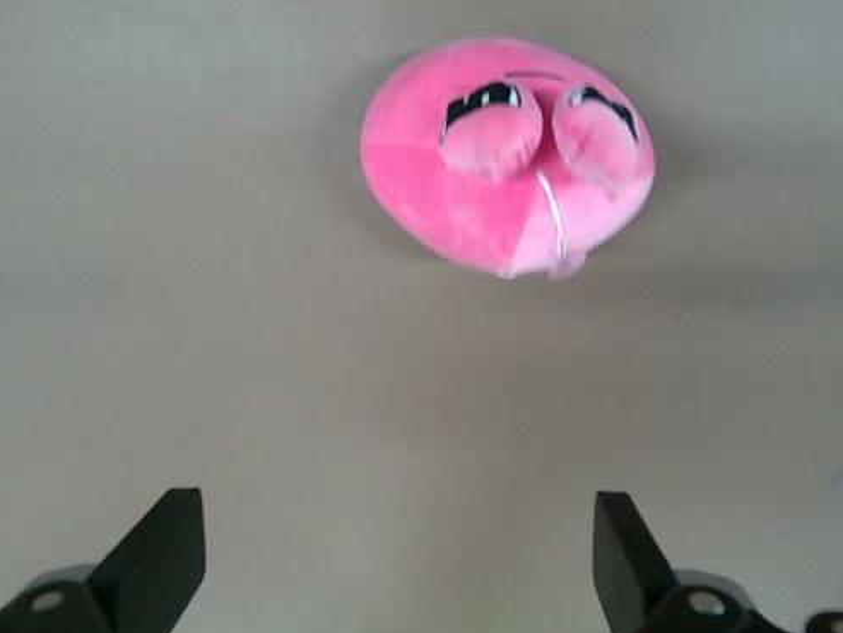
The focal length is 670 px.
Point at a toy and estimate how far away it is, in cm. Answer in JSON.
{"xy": [506, 156], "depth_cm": 33.7}
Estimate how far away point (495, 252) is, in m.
0.425
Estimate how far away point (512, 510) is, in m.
0.601
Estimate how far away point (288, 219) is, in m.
0.529
